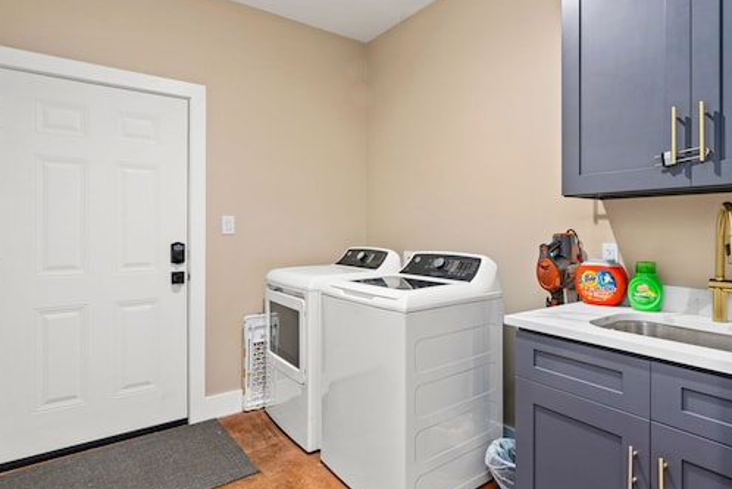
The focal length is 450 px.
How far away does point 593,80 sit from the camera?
1671mm

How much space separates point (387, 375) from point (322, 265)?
5.00ft

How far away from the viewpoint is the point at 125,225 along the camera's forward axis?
2.58 m

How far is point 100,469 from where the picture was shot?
2.29 metres

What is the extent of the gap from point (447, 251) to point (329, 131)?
1.39 metres

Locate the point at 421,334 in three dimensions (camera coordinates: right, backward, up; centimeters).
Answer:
(22, -183, -36)

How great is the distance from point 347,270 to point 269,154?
99cm

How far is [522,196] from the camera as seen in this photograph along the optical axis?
2331 millimetres

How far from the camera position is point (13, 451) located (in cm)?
231

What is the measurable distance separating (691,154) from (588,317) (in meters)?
0.64

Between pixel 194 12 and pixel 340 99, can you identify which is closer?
pixel 194 12

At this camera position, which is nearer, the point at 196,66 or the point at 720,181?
the point at 720,181

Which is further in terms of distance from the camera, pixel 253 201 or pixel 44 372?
pixel 253 201

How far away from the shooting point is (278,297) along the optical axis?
2750 mm

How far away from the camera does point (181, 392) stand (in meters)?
2.78

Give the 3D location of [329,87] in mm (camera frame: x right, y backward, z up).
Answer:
(-265, -3329, 1170)

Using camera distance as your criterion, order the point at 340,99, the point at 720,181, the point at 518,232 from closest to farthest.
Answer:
the point at 720,181
the point at 518,232
the point at 340,99

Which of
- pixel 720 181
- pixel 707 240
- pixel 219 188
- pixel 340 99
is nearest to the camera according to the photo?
pixel 720 181

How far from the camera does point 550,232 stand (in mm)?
2204

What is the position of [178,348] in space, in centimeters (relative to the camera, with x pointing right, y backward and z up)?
(-113, -277, -63)

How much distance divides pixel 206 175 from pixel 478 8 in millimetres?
1896

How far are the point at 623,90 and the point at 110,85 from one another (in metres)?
2.52

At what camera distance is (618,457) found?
136 cm
